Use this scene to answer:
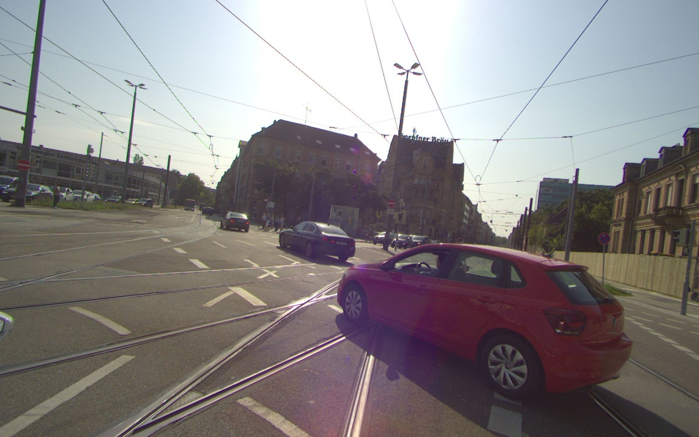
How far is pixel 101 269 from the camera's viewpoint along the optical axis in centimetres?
718

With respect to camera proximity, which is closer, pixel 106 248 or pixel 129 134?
pixel 106 248

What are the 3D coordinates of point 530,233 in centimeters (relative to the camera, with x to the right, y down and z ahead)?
(2636, 69, 5281)

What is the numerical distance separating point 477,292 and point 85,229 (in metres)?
15.9

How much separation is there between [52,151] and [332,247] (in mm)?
69454

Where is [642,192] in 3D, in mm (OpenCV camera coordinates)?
(33529, -3963, 41392)

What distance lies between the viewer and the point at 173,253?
1061 centimetres

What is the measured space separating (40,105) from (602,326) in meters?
28.7

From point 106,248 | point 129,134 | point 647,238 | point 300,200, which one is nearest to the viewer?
point 106,248

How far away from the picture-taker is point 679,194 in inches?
1294

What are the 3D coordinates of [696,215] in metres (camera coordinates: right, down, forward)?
(27.86, -0.99, 28.92)

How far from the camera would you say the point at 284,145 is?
67.0 meters

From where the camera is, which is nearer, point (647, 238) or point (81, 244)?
point (81, 244)

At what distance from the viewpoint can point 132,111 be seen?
42.4 m

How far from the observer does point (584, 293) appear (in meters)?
3.32

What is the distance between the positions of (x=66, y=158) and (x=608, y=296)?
7986 centimetres

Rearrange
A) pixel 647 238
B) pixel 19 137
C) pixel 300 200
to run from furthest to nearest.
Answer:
pixel 300 200, pixel 647 238, pixel 19 137

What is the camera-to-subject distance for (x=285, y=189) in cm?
5747

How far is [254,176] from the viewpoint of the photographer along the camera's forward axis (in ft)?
218

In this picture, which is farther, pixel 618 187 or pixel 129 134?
pixel 618 187

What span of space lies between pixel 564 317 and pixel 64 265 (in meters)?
8.46

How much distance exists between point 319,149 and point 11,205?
52.6 m

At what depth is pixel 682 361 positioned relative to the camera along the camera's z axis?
6179 mm
